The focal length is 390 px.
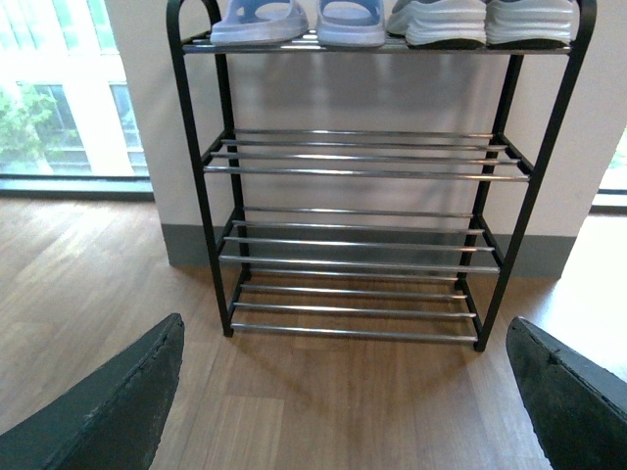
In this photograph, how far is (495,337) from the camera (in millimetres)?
761

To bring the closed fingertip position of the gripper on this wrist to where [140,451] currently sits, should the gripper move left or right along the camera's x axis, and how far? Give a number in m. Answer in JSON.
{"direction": "left", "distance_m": 0.043}

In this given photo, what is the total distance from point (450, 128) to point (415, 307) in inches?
14.63

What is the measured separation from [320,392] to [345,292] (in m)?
0.239

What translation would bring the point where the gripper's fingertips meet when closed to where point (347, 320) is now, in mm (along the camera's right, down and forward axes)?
(61, 143, 699)

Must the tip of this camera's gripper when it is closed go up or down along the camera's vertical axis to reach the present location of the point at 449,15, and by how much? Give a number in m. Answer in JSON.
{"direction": "up", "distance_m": 0.278}

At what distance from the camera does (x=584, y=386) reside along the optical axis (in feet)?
0.240

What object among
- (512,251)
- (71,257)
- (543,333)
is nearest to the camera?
(543,333)

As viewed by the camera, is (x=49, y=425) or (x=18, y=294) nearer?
(x=49, y=425)

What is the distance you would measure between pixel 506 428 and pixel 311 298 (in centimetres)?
43.2

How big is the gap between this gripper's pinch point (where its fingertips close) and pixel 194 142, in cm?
52.6

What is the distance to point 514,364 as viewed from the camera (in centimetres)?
9.4

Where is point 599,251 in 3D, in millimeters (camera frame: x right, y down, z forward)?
(739, 30, 1001)

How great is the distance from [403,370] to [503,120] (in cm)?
47.9

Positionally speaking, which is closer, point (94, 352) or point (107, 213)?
point (94, 352)

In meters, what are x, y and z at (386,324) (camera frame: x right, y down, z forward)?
(0.147, 0.172, 0.789)

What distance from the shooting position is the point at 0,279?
0.973 m

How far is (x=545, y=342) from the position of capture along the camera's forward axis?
85 mm

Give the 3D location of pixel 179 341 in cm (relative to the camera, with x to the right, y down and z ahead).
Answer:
(-3.3, 2.5, 9.6)

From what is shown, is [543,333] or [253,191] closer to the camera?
[543,333]

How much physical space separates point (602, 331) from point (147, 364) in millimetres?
933

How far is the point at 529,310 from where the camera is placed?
822mm

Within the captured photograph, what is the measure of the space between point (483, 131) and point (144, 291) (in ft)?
2.635

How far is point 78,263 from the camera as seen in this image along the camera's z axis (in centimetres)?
102.0

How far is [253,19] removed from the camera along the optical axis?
489mm

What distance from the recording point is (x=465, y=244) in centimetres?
90.0

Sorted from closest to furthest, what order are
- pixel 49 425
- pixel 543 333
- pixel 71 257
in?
pixel 49 425
pixel 543 333
pixel 71 257
